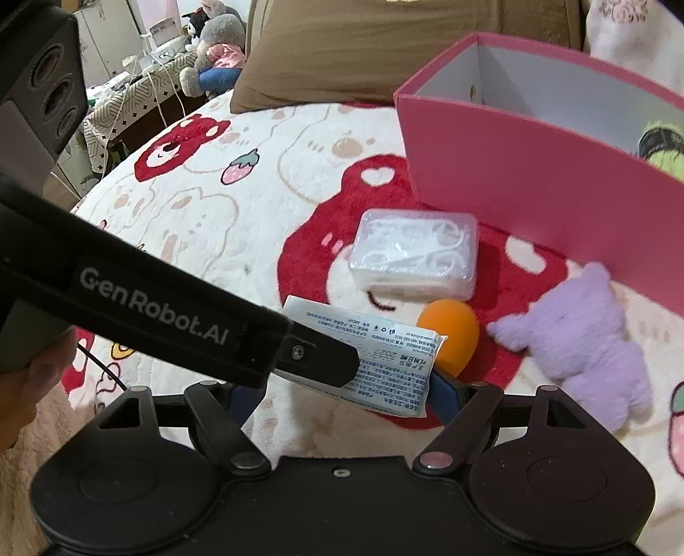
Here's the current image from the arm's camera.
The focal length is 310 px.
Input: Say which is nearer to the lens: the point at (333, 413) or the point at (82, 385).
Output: the point at (333, 413)
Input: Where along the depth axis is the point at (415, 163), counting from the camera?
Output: approximately 22.8 centimetres
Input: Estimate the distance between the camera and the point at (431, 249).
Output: approximately 21.1 centimetres
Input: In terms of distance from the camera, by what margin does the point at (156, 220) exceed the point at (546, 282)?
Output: approximately 18.9 centimetres
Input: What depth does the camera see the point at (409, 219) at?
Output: approximately 22.6 centimetres
